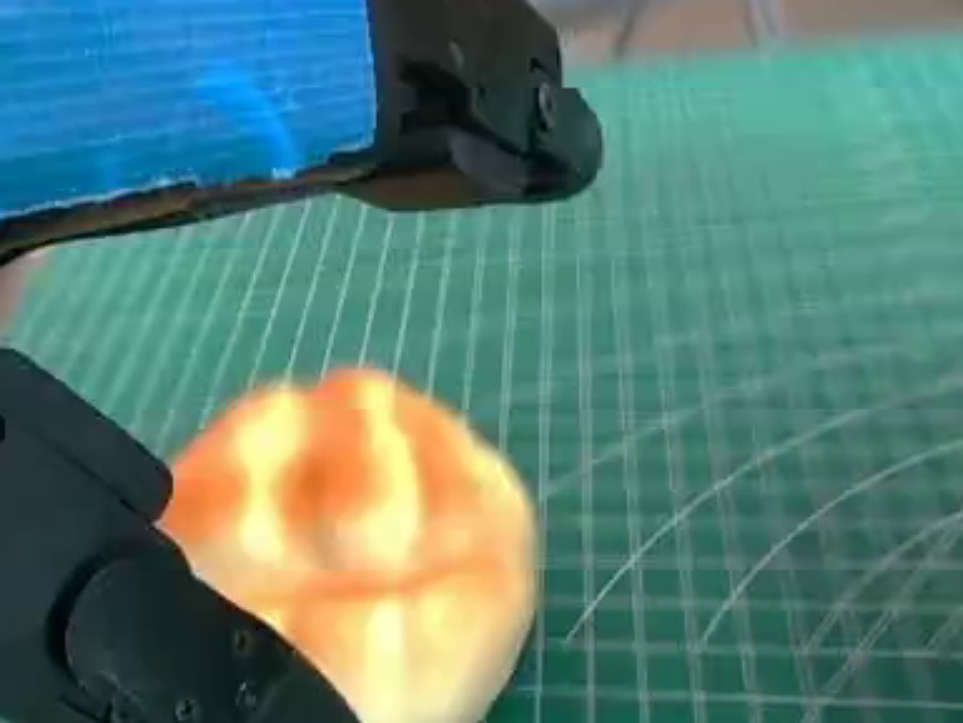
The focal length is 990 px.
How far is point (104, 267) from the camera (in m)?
0.31
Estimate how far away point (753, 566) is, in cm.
19.3
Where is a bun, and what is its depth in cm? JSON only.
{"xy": [364, 568], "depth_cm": 16.1}
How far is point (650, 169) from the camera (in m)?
0.29
